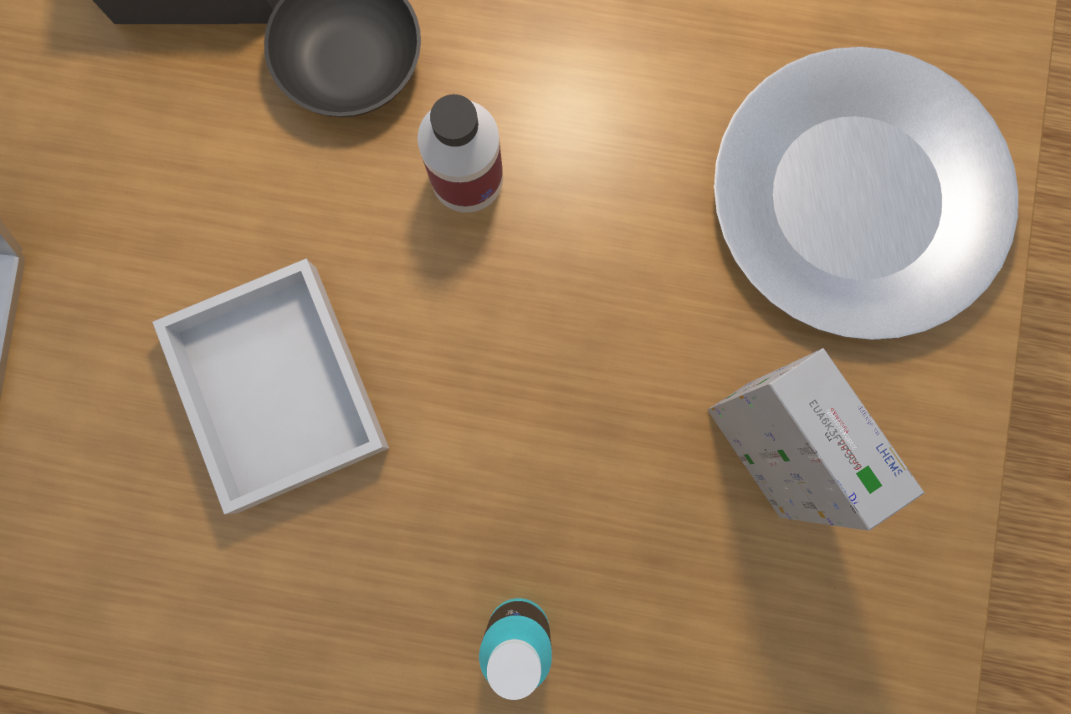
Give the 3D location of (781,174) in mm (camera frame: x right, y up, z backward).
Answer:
(186, 139, -661)

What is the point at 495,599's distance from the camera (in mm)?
620

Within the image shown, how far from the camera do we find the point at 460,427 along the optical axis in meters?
0.638

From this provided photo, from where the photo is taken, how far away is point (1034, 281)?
4.427 feet

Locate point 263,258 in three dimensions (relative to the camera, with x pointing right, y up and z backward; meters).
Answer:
(-0.205, 0.074, -0.656)

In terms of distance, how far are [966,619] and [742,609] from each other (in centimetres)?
15.9

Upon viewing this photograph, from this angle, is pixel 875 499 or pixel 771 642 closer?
pixel 875 499

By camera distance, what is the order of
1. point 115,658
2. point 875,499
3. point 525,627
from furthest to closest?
1. point 115,658
2. point 525,627
3. point 875,499

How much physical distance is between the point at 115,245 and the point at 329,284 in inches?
6.50

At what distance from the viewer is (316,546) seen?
626 mm

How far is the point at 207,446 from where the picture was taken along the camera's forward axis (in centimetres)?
60.7

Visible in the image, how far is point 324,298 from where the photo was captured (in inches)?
24.75

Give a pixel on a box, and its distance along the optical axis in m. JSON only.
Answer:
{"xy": [815, 446], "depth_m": 0.465}

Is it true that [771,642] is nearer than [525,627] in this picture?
No

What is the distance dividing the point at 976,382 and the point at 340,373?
46.8cm

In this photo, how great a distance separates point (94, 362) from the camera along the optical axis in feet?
2.114

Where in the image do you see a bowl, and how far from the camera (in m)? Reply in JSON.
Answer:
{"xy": [342, 53], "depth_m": 0.675}

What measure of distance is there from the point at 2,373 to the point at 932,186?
70.5 cm

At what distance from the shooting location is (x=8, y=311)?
2.098 feet
